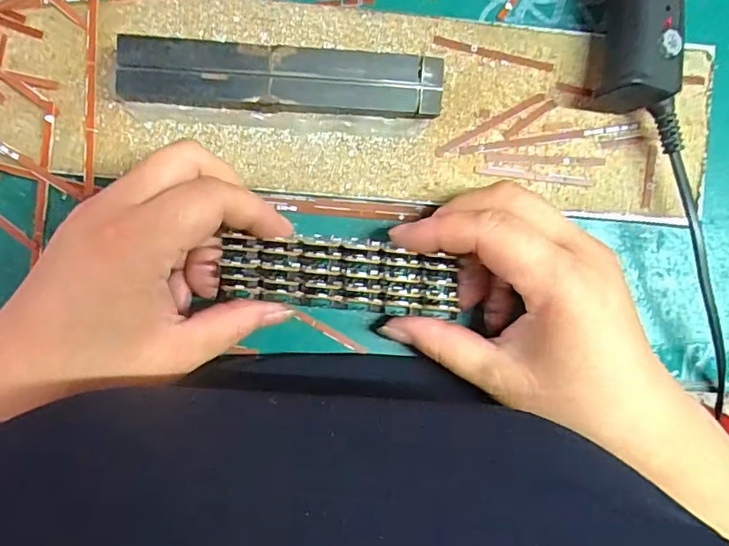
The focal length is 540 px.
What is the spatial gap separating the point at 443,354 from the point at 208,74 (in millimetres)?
159

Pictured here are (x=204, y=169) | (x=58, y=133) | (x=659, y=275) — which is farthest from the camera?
(x=659, y=275)

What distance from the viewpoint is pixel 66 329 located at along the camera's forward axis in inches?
7.19

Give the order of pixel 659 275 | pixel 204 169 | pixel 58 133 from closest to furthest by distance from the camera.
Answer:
pixel 204 169 < pixel 58 133 < pixel 659 275

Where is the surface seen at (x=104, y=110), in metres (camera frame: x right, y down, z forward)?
(-0.119, -0.074, 0.242)

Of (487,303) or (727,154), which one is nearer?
(487,303)

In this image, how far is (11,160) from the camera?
0.771 feet

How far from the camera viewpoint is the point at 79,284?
18.3 centimetres

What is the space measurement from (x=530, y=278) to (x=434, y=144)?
0.282 feet

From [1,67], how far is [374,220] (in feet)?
0.597

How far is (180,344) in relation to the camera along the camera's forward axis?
212 millimetres

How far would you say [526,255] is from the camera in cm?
21.2

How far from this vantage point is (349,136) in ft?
0.836

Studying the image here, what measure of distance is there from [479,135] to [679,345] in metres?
0.151

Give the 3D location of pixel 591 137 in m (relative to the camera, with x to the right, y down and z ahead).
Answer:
(0.110, -0.066, 0.270)

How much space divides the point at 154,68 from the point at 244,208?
2.96 inches

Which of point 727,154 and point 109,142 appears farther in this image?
point 727,154

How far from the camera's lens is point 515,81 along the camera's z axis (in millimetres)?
266

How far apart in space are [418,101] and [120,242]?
138 mm

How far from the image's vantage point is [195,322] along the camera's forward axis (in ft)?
0.725

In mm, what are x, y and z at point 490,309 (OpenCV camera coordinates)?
(60, 18, 263)

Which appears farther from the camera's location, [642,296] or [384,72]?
[642,296]

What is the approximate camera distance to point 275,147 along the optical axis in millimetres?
252
